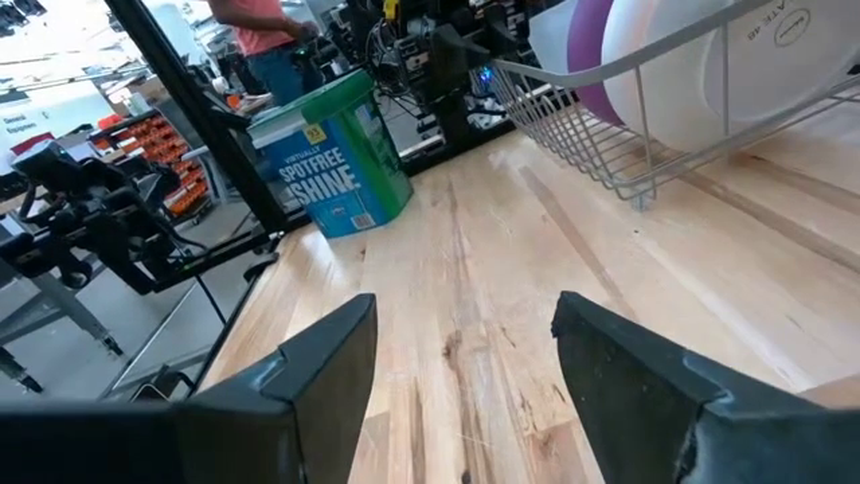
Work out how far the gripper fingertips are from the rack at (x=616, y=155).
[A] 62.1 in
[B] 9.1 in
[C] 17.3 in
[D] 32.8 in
C
